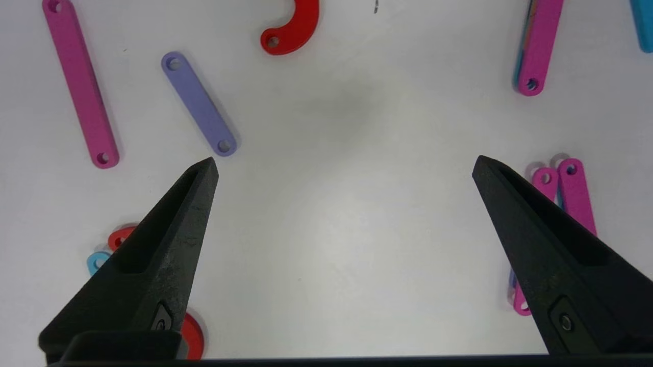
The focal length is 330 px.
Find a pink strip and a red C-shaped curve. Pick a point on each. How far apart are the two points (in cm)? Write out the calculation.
Pink strip: at (103, 149), depth ~ 25.2 cm
Red C-shaped curve: at (284, 38), depth ~ 24.9 cm
Difference across the image ~ 16.3 cm
Depth difference = 25.2 - 24.9 = 0.3 cm
Straight-line distance = sqrt(difference across the image**2 + depth difference**2) = sqrt(16.3**2 + 0.3**2) = 16.3 cm
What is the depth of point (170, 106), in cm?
25.7
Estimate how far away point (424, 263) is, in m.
0.28
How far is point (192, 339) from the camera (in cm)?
27.8
